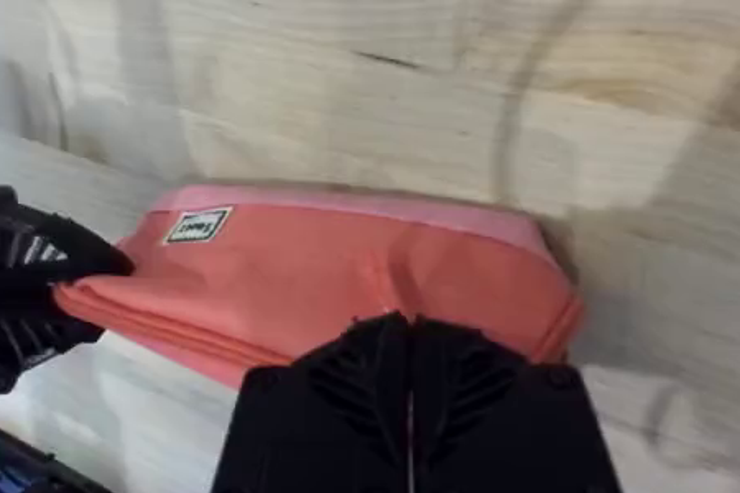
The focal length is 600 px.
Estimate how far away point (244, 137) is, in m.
0.302
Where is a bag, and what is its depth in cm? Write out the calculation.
Position in the image: (319, 280)
Opposite edges: (56, 285), (576, 285)
Size in the image = 576 - 56 = 520 px
Real size ≈ 22.1 cm
Depth = focal length · real size / size in the image = 600 · 22.1 / 520 = 25.5 cm
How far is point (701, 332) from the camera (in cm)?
24.0
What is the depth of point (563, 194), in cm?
24.3
